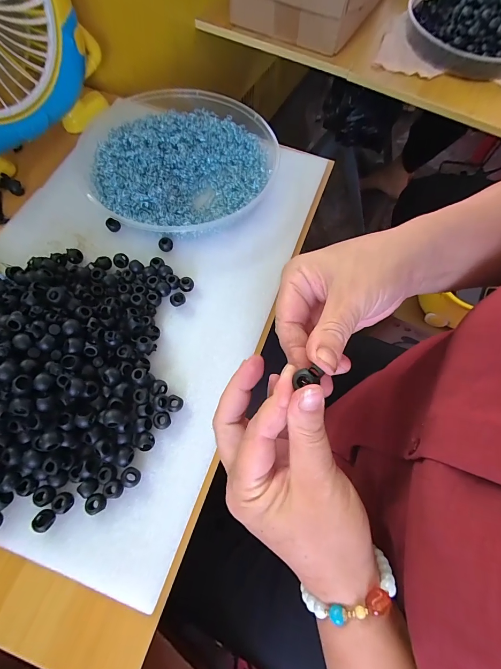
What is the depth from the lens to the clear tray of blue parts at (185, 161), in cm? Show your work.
Edge pixels: (92, 162), (277, 161)
True size parallel to the image plane: about 23.2 cm
Size in the image = sqrt((277 - 92)^2 + (162 - 161)^2) = 185 px
Focal length: about 310 px
Depth = focal length * true size / size in the image = 310 * 23.2 / 185 = 38.9 cm
